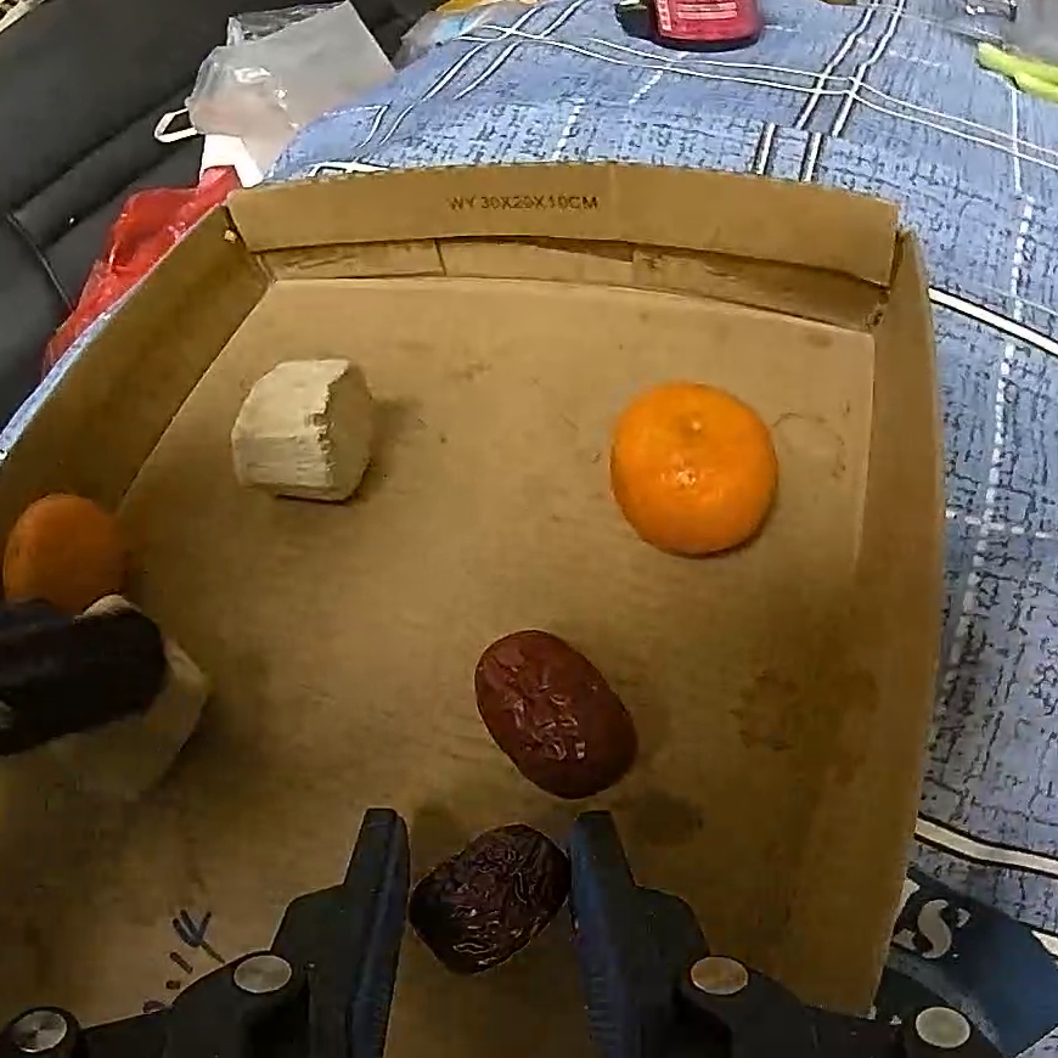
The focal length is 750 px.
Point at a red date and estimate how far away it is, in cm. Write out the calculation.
Pixel: (550, 712)
Edges: (498, 639), (608, 788)
Apparent span = √((608 − 498)² + (788 − 639)²) = 185 px
True span ≈ 3.2 cm
Depth = focal length × true span ÷ apparent span = 750 × 3.2 ÷ 185 = 13.0 cm
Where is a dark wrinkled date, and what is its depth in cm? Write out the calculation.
Pixel: (488, 896)
Edges: (427, 948), (558, 846)
Apparent span = √((558 − 427)² + (948 − 846)²) = 166 px
True span ≈ 2.7 cm
Depth = focal length × true span ÷ apparent span = 750 × 2.7 ÷ 166 = 12.2 cm
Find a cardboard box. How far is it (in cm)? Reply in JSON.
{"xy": [900, 577], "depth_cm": 11.3}
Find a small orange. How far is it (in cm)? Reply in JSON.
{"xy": [691, 466], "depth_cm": 12.9}
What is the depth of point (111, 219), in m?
0.743
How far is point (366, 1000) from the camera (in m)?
0.079
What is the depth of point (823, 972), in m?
0.093
